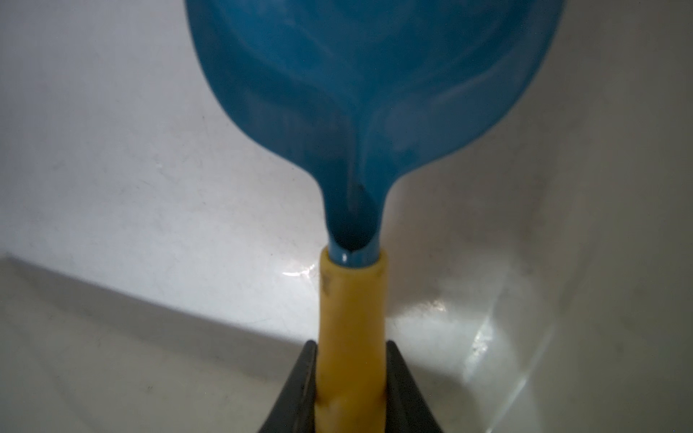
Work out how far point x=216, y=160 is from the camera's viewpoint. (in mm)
about 99 mm

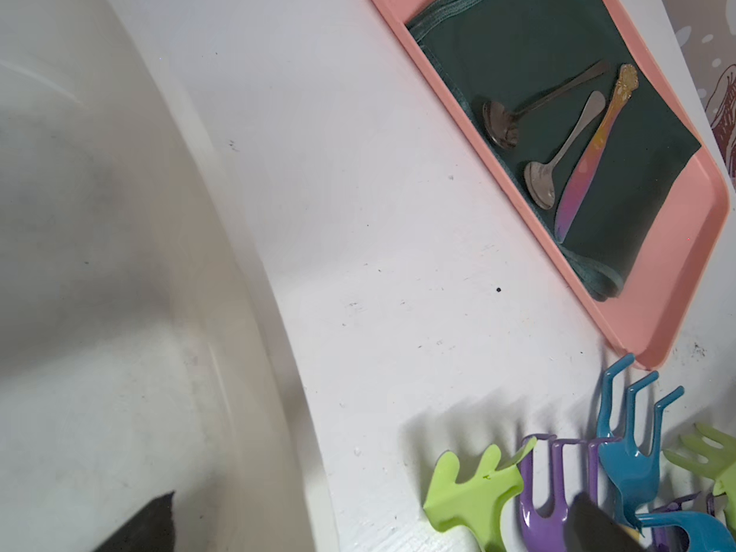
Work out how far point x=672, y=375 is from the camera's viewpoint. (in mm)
about 349 mm

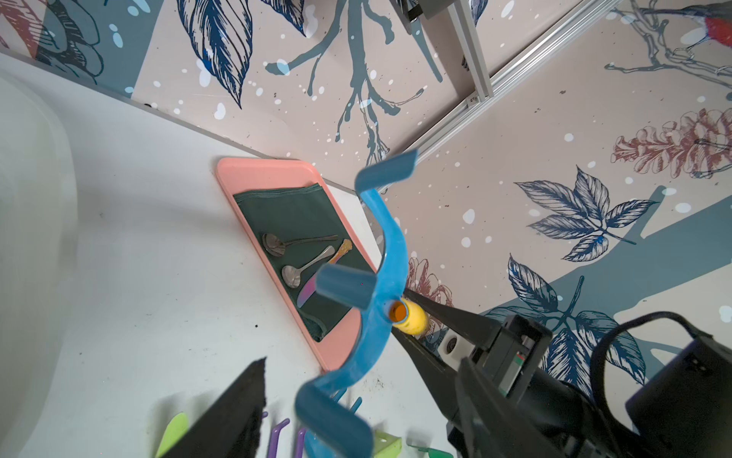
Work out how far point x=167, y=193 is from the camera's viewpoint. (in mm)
about 322 mm

